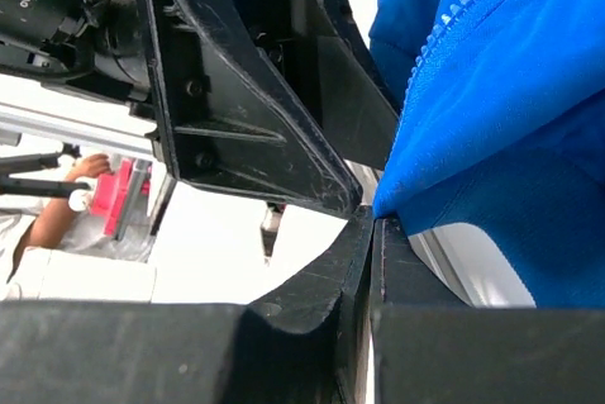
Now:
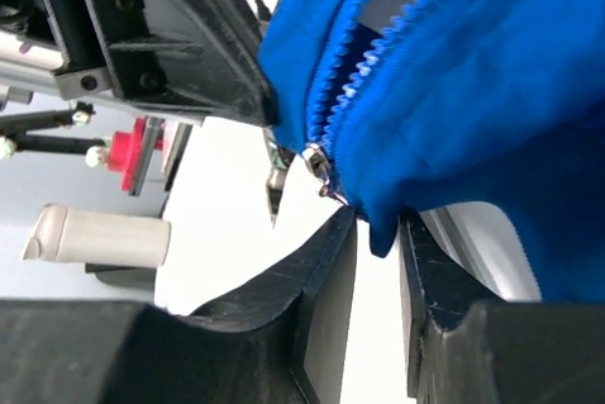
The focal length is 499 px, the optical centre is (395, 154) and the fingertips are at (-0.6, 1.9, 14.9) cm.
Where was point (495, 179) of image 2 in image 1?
[474, 204]
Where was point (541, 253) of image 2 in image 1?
[530, 266]
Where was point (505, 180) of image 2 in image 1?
[483, 204]
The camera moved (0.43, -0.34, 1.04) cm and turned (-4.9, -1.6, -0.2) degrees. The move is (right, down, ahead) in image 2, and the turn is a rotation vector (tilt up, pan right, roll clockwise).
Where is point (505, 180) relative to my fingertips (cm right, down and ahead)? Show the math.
Same point in image 1: (483, 204)
Lens distortion: too large to triangulate
Estimated depth ≈ 15.5 cm
Right of the camera = (x - centre x) · depth / focal length = (505 - 395) · 15.5 / 499 = 3.4 cm
Down from the camera = (y - centre y) · depth / focal length = (180 - 154) · 15.5 / 499 = 0.8 cm
Offset = (right, down, depth) - fingertips = (3.4, 0.8, 15.5) - (-0.6, 1.9, 14.9) = (4.0, -1.1, 0.6) cm
Is that point where the fingertips would close? maybe
